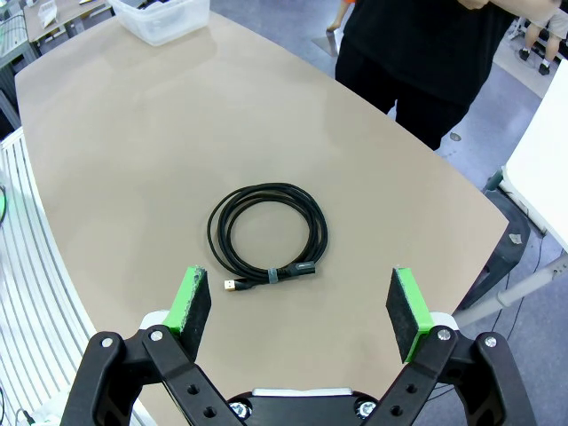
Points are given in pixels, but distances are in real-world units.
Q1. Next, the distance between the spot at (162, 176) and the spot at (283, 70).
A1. 34.0 centimetres

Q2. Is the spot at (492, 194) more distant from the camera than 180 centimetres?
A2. no

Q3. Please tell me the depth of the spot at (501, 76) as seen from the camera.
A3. 231.5 centimetres

